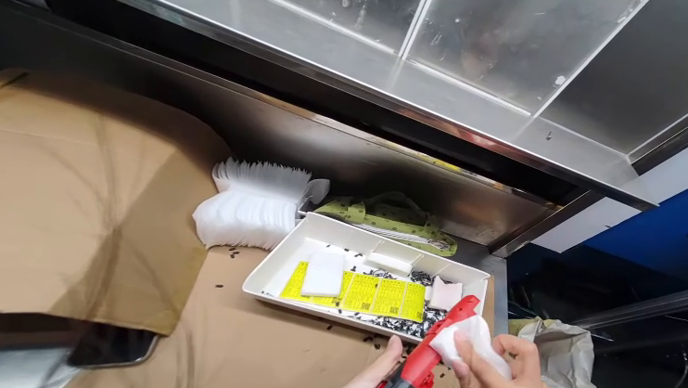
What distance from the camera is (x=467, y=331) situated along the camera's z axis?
0.236 metres

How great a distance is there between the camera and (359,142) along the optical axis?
23.20 inches

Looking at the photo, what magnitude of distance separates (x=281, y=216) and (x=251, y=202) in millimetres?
57

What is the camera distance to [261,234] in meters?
0.559

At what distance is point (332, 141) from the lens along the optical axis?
0.606m

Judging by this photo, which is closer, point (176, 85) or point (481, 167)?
point (481, 167)

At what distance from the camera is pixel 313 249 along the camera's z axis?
61.2cm

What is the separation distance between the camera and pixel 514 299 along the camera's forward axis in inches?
49.89

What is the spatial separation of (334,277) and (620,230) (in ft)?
2.103

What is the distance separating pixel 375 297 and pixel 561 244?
48.6 cm

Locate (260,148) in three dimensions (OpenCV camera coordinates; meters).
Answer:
(-0.149, -0.112, 0.682)

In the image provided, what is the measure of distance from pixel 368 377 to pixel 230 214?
396 mm

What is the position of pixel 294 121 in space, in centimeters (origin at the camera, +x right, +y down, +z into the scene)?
(-7.9, -16.9, 61.8)

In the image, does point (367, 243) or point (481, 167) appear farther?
point (367, 243)

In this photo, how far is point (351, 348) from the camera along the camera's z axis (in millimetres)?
483

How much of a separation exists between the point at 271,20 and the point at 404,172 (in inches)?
13.51

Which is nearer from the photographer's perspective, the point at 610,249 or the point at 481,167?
the point at 481,167

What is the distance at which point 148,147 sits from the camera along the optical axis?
0.551 meters

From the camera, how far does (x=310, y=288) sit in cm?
54.3

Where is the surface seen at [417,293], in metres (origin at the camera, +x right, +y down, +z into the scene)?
(0.136, 0.255, 0.555)

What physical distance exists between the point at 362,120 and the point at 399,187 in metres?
0.196
